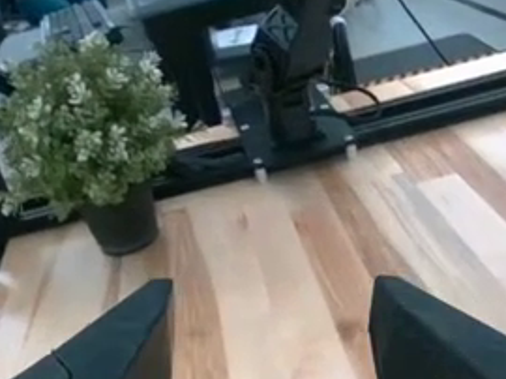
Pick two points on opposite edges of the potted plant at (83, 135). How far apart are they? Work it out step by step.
Physical size ~ 16.2 cm
Opposite edges: (64, 216), (107, 41)
Apparent size = sqrt((107 - 64)**2 + (216 - 41)**2) = 180 px
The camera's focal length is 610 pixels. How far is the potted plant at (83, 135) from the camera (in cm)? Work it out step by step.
Distance = focal length * physical size / apparent size = 610 * 16.2 / 180 = 54.9 cm
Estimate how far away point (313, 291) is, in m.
0.514
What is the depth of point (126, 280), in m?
0.595
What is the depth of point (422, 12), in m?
3.843
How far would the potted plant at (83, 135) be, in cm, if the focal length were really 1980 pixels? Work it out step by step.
Distance = focal length * physical size / apparent size = 1980 * 16.2 / 180 = 178.2 cm
